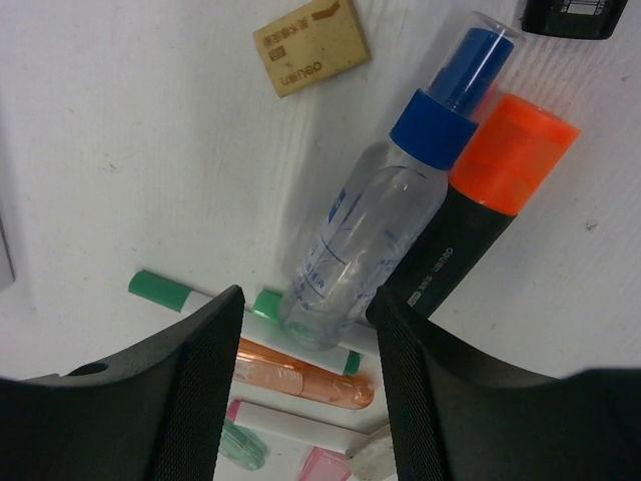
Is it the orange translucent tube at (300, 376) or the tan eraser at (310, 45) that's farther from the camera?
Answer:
The orange translucent tube
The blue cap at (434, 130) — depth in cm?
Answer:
11.3 cm
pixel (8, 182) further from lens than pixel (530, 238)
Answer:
Yes
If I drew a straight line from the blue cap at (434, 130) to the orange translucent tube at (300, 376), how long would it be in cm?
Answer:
14.0 cm
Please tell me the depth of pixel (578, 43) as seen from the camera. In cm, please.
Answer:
11.5 cm
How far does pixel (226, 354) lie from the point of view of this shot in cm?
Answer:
11.3 cm
